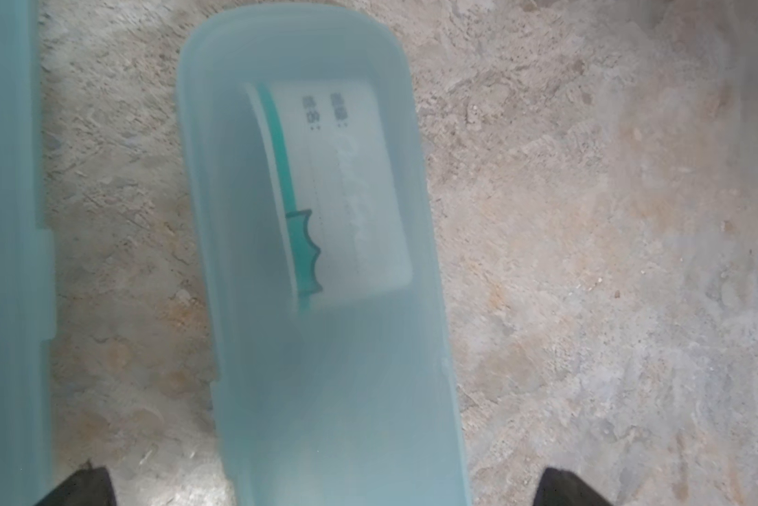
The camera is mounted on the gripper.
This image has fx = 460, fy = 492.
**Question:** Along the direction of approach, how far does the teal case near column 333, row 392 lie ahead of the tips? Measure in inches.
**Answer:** 1.4 in.

